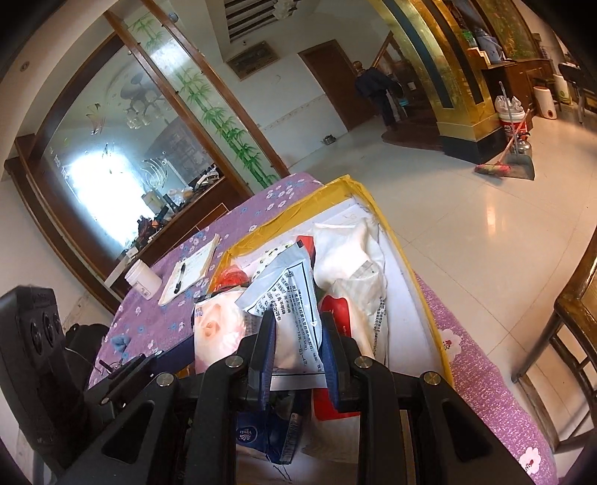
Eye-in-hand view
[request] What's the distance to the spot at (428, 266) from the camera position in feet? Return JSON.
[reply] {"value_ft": 3.4}
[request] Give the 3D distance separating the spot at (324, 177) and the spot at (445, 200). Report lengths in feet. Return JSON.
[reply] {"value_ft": 6.0}
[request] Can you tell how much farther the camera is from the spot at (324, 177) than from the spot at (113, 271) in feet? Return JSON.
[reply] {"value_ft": 5.3}
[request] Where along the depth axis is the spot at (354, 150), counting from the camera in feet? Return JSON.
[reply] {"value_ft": 10.0}
